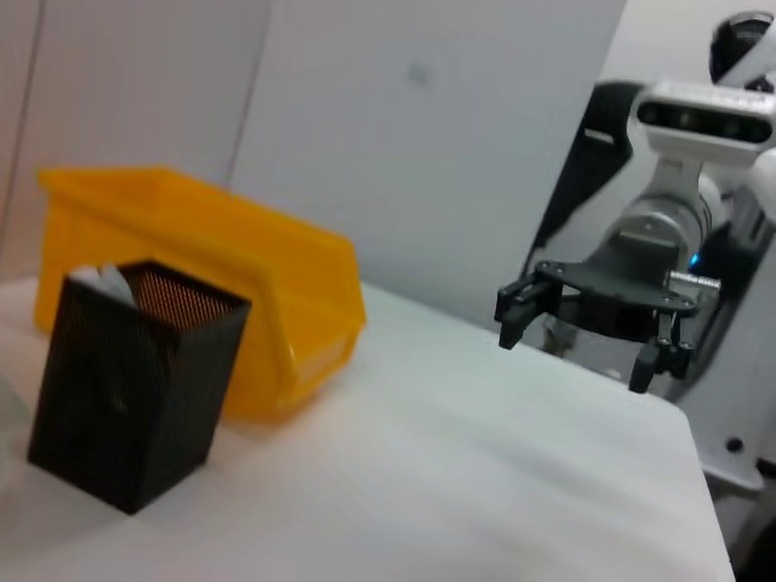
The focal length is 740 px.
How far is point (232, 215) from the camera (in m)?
0.607
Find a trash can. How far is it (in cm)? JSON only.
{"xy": [136, 378], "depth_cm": 37.1}
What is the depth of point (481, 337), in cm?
85.0
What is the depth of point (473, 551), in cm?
45.0
